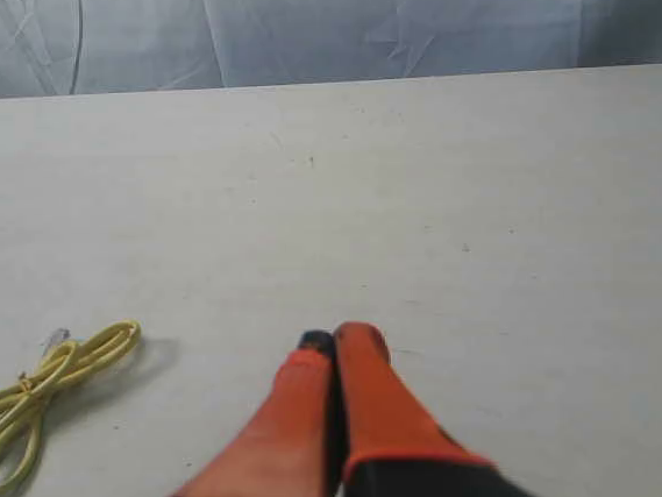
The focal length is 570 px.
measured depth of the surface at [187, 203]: 49.5 cm
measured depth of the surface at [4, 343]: 37.8 cm
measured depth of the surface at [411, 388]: 32.7 cm
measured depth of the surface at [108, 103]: 68.1 cm
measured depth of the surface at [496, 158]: 50.8 cm
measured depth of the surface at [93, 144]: 59.7 cm
